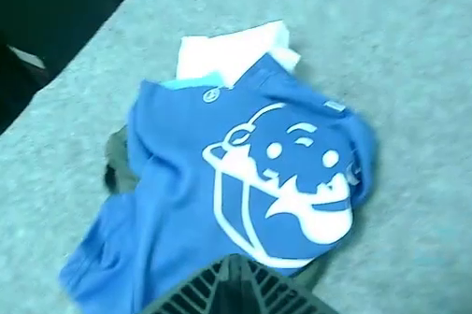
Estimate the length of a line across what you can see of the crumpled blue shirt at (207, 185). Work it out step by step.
Actual span ≈ 26.2 cm
Edge pixels: (73, 299), (318, 92)
Span in the image = √((318 - 73)² + (299 - 92)²) = 321 px
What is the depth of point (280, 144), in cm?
31.9
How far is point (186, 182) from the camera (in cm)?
30.9
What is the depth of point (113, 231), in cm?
34.0
